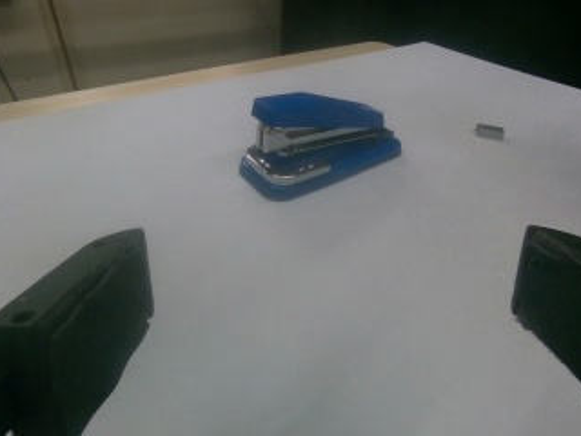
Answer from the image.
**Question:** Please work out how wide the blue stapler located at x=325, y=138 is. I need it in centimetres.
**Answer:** roughly 6.2 cm

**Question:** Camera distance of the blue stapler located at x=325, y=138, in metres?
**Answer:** roughly 0.292 m

